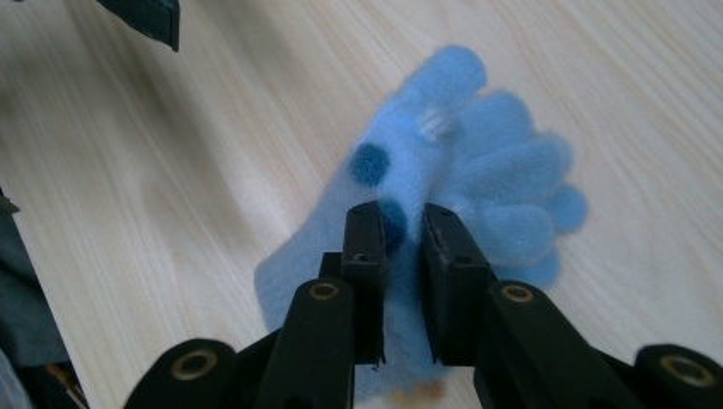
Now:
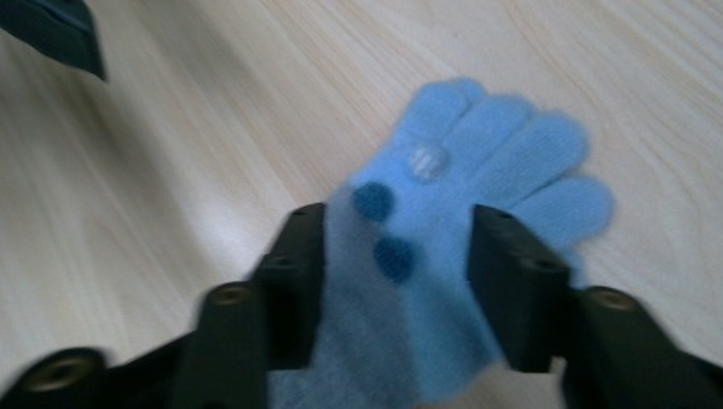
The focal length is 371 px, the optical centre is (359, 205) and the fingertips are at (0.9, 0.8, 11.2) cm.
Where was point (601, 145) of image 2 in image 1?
[582, 159]
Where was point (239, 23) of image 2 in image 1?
[284, 24]
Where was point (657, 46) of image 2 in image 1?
[636, 81]
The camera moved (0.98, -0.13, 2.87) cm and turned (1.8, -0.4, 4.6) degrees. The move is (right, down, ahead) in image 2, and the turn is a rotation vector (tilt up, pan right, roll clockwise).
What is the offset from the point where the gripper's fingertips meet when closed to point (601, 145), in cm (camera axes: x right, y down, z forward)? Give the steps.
Same point in image 1: (582, 159)
Lens distortion: small
Corrected for the turn = (582, 159) rotated by (-1.8, 0.4, -4.6) degrees = (581, 153)
Parallax in x = 581 - 601 = -20 px
Pixels from centre = 581 - 359 = 222 px
Depth = (focal length * move right - pixels from centre * move ahead) / parallax = (371 * 0.98 - 222 * 2.87) / (-20) = (363.58 - 637.14) / (-20) = -273.56 / (-20) = 13.7 cm
Right of the camera = (x - centre x) * depth / focal length = (601 - 359) * 13.7 / 371 = 8.9 cm
Down from the camera = (y - centre y) * depth / focal length = (145 - 205) * 13.7 / 371 = -2.2 cm
Offset = (right, down, depth) - fingertips = (8.9, -2.2, 13.7) - (0.9, 0.8, 11.2) = (8.0, -3.0, 2.5) cm
Would closing now pinch that exact spot? no
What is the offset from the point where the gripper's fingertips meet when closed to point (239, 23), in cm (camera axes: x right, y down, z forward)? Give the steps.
Same point in image 1: (284, 24)
Lens distortion: small
Corrected for the turn = (284, 24) rotated by (-1.8, 0.4, -4.6) degrees = (274, 45)
Parallax in x = 274 - 239 = 35 px
Pixels from centre = 274 - 359 = -85 px
Depth = (focal length * move right - pixels from centre * move ahead) / parallax = (371 * 0.98 - (-85) * 2.87) / 35 = (363.58 - (-243.95)) / 35 = 607.53 / 35 = 17.4 cm
Right of the camera = (x - centre x) * depth / focal length = (239 - 359) * 17.4 / 371 = -5.6 cm
Down from the camera = (y - centre y) * depth / focal length = (23 - 205) * 17.4 / 371 = -8.5 cm
Offset = (right, down, depth) - fingertips = (-5.6, -8.5, 17.4) - (0.9, 0.8, 11.2) = (-6.5, -9.3, 6.2) cm
Would closing now pinch that exact spot? no
